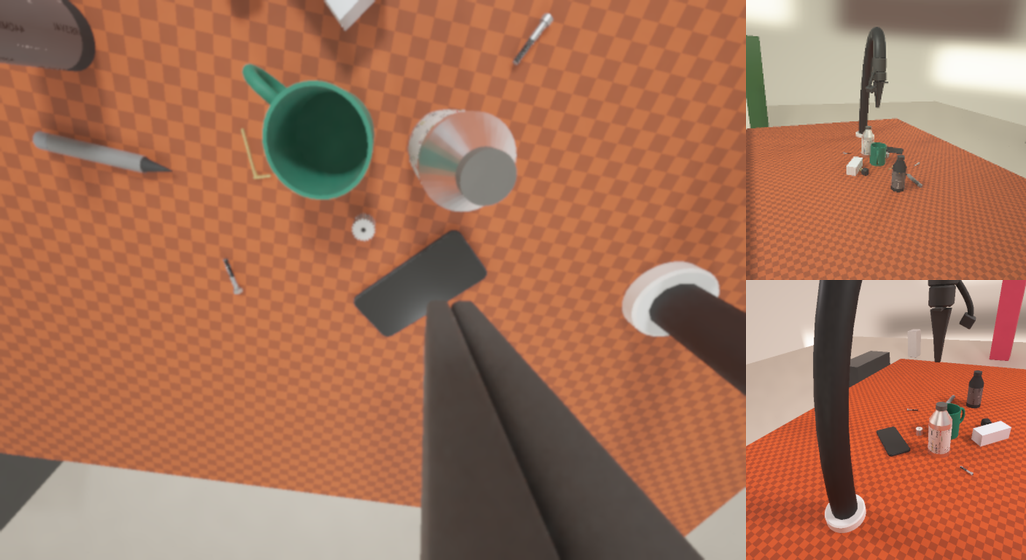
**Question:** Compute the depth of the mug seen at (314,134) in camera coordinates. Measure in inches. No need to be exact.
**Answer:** About 12 inches

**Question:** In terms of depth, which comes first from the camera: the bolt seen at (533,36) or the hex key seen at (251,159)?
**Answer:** The bolt

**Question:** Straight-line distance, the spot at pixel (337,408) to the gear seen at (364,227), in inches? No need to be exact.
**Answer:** About 12 inches

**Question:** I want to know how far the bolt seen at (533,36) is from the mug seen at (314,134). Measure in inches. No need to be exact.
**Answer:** About 8 inches

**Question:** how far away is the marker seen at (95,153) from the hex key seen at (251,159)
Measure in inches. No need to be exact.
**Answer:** About 6 inches

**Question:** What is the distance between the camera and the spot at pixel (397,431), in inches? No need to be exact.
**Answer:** About 20 inches

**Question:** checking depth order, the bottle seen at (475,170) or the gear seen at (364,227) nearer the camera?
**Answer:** The bottle

